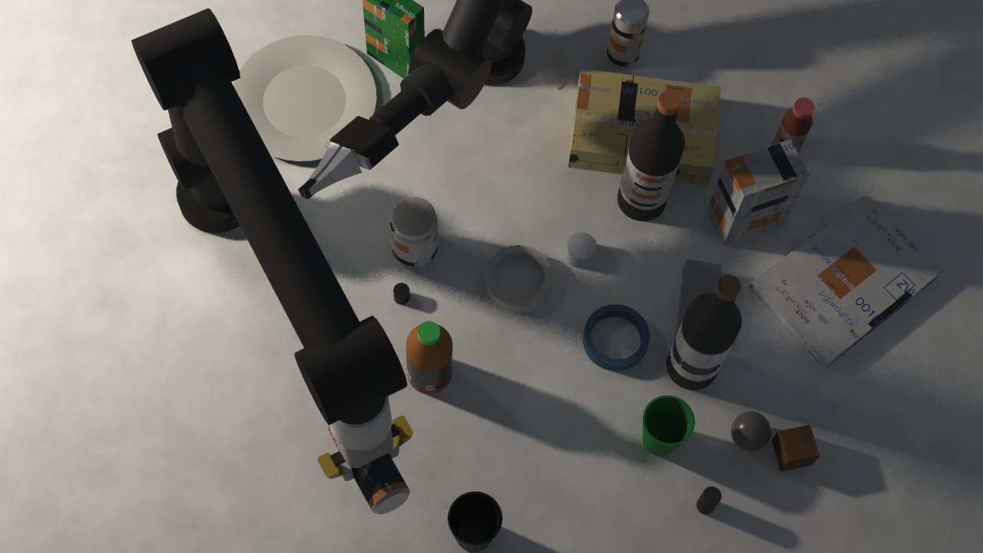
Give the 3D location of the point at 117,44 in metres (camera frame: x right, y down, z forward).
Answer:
(-0.598, -0.371, 2.321)

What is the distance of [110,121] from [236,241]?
291 millimetres

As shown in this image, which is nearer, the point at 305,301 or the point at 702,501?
the point at 305,301

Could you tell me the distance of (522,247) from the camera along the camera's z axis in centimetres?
217.5

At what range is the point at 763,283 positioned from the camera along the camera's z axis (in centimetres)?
216.8

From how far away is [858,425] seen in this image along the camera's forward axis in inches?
82.91

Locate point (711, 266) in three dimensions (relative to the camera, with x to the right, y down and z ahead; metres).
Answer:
(0.328, -0.015, 2.169)

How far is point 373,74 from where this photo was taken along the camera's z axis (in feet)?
7.591

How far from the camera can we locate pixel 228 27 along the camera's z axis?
234.0cm

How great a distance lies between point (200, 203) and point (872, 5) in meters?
1.136

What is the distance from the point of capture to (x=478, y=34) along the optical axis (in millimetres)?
2026

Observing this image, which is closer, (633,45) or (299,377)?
(299,377)

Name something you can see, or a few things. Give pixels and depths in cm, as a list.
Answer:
- jar (414,232): 208.3 cm

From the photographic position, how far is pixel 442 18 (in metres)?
2.360

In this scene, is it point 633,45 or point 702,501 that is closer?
point 702,501

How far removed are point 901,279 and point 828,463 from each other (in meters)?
0.310

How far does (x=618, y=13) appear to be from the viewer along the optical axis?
2.216m

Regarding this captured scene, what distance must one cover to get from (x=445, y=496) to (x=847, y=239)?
72.3 cm
